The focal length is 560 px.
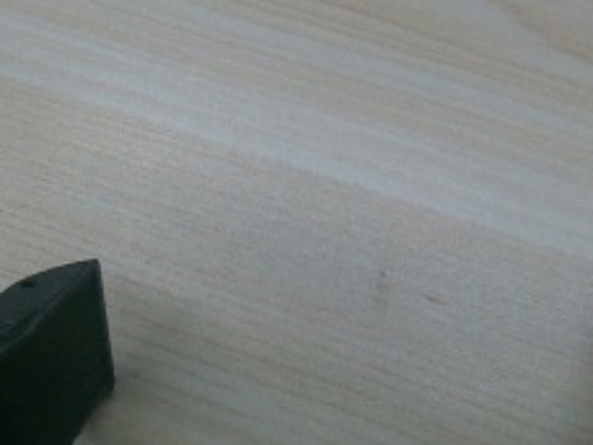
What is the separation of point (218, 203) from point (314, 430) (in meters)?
0.050

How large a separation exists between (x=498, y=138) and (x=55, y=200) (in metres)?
0.095

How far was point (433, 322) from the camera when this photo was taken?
0.103m

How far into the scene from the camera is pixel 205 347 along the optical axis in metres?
0.103

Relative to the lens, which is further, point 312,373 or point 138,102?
point 138,102

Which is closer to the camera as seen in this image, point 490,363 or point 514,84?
point 490,363

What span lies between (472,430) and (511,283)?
0.029 meters

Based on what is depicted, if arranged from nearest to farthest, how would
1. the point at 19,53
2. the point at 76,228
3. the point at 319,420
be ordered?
the point at 319,420, the point at 76,228, the point at 19,53

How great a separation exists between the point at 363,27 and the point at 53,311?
0.102m

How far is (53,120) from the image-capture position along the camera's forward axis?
0.428 ft

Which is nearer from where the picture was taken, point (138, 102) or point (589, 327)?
point (589, 327)

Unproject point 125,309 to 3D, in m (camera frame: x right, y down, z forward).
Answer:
(-0.032, 0.017, 0.108)

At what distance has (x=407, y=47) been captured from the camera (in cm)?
13.6

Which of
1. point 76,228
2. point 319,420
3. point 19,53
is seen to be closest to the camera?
point 319,420

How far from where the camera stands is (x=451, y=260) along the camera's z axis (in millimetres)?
109

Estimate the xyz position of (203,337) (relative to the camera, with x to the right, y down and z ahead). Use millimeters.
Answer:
(-17, 21, 104)

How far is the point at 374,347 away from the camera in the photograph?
0.333 ft

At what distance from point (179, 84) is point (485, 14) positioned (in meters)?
0.077

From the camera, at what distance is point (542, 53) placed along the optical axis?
133 mm

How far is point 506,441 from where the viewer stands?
3.63 inches

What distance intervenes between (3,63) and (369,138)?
8.9cm

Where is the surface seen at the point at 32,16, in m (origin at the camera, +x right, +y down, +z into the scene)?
(-0.066, -0.052, 0.147)

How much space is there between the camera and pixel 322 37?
0.139 meters
